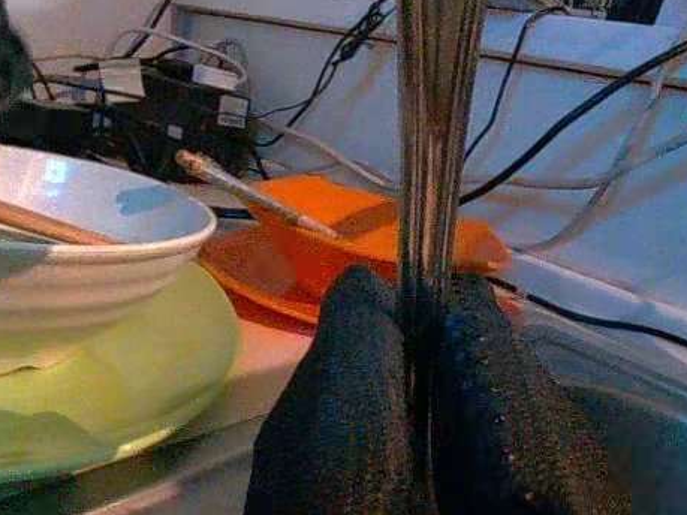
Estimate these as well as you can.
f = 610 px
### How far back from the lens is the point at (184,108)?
65.9 centimeters

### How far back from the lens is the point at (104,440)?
19.1 centimeters

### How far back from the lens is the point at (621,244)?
46.0 centimeters

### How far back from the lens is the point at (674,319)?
43.8 centimeters

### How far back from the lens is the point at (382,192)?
59.3 centimeters

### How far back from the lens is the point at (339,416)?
6.3 centimeters

